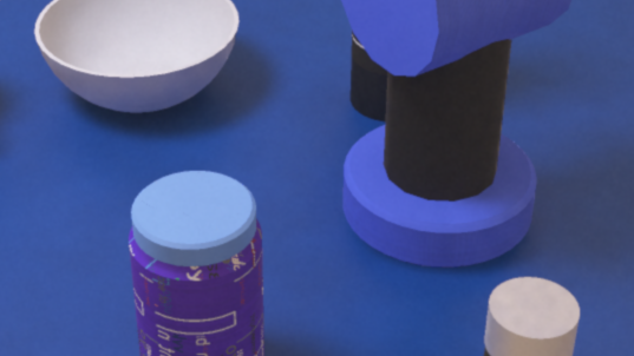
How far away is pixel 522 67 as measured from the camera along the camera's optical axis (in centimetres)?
98.2

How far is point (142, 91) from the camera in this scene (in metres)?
0.876

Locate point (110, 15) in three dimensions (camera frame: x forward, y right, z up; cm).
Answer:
(98.1, -16.0, 12.6)

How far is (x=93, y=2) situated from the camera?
0.973 m

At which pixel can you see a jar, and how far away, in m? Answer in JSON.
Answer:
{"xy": [198, 288], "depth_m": 0.641}

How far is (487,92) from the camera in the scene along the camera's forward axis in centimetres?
75.2

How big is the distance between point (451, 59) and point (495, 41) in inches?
1.19

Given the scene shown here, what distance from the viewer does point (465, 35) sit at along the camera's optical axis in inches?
27.59

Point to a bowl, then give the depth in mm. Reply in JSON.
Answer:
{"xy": [137, 39], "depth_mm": 986}

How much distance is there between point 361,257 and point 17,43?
0.369m

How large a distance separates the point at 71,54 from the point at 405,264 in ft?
1.052

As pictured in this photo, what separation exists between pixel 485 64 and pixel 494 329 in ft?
1.089

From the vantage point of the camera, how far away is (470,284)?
0.785 metres

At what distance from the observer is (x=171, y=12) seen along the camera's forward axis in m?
0.985

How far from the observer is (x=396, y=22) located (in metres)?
0.714

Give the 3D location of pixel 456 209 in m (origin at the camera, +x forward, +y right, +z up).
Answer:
(0.787, 0.085, -0.019)
